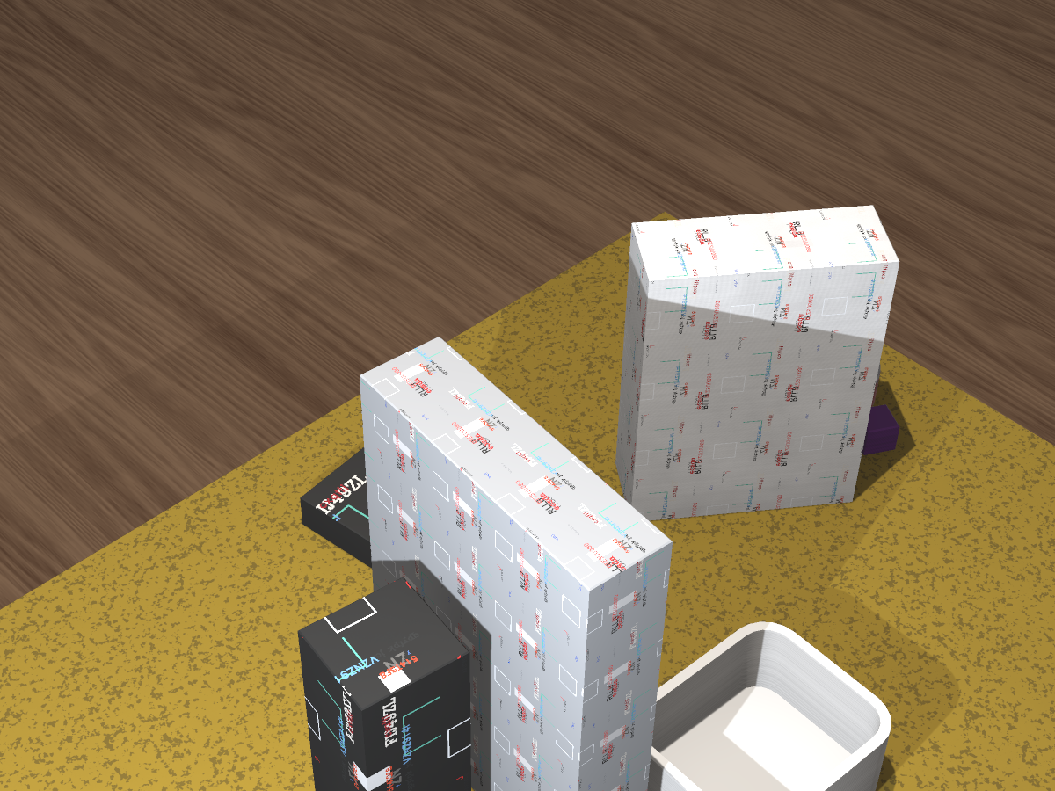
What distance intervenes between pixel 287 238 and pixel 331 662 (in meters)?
2.004

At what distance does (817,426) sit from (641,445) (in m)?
0.124

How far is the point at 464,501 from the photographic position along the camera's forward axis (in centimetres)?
94.8

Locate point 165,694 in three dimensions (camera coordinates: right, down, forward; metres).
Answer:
(-0.235, 0.194, 1.166)

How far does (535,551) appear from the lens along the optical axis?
90.4cm

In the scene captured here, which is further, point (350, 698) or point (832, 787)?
point (832, 787)

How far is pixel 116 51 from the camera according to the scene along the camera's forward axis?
3304 millimetres

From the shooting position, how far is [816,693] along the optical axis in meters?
1.135

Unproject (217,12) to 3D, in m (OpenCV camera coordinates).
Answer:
(-0.588, -0.726, 3.409)

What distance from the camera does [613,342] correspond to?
143.1cm

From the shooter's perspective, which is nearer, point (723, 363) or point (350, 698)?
point (350, 698)

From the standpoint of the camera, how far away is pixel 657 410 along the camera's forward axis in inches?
47.77

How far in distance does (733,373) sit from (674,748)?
25.0 centimetres

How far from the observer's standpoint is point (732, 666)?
1144 millimetres

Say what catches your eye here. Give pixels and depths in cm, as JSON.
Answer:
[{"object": "cube", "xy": [880, 431], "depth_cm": 132.5}]

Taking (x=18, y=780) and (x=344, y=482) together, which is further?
(x=344, y=482)

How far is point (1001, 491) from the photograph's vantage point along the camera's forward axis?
1.314 meters

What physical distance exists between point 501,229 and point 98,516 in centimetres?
84.6
